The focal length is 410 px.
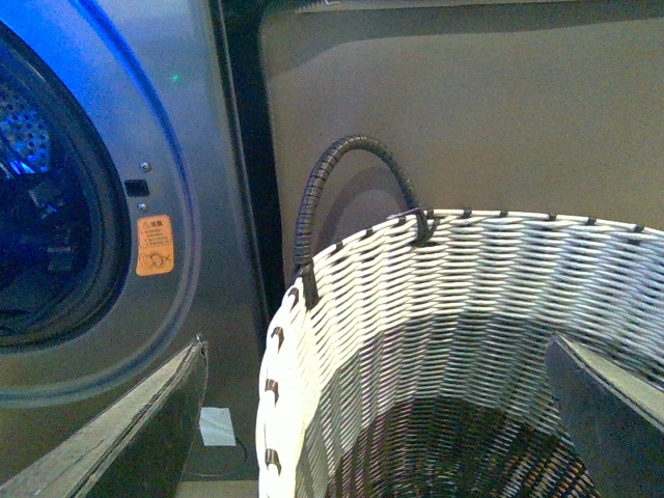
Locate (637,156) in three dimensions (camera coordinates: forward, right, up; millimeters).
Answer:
(352, 262, 84)

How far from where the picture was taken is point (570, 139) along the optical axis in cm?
34.7

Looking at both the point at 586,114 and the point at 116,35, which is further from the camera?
the point at 586,114

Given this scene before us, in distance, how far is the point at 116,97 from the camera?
0.32 metres

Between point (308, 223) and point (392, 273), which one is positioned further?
point (392, 273)

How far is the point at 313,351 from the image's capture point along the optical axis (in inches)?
12.46

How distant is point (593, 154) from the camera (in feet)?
1.16

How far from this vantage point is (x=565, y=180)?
365mm

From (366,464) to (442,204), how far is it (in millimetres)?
323

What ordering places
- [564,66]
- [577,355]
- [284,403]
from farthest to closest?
1. [564,66]
2. [284,403]
3. [577,355]

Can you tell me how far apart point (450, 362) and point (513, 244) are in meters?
0.16

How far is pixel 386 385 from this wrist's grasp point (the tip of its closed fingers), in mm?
383

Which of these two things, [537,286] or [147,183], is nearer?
[147,183]

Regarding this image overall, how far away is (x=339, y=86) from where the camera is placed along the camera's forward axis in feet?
1.08

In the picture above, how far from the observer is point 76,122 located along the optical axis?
0.33m

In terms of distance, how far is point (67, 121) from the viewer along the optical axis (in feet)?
1.09

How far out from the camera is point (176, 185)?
353 mm

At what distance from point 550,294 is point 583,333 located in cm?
5.8

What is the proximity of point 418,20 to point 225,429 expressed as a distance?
482 mm

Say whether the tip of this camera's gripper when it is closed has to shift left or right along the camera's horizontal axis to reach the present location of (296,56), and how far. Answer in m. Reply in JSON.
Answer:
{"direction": "left", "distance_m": 0.036}

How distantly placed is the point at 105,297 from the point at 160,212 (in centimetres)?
12.9

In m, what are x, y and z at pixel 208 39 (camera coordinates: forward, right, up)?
(0.293, -0.089, 0.153)

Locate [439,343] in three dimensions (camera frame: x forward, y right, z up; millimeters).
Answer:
(453, 117, -99)

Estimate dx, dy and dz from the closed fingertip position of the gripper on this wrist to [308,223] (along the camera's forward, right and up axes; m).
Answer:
(0.178, -0.024, 0.043)

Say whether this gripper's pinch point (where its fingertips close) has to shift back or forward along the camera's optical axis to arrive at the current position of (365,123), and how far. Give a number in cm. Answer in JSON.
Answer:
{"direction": "forward", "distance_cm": 24.5}

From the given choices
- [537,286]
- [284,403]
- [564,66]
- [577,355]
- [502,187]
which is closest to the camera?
[577,355]

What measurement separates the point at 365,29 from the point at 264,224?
0.614ft
